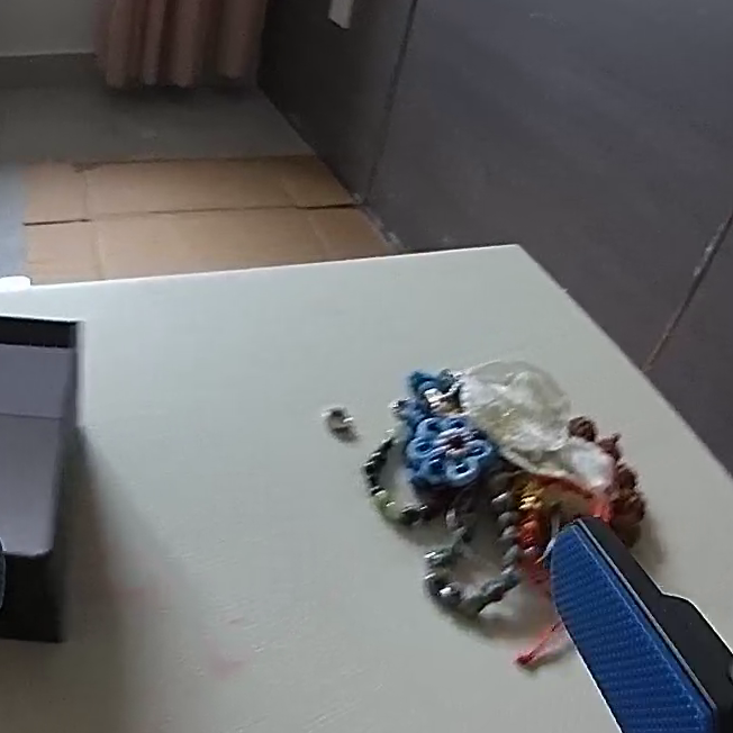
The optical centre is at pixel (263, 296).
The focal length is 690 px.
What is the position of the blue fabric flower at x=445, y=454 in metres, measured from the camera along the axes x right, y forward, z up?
(0.077, 0.298, -0.057)

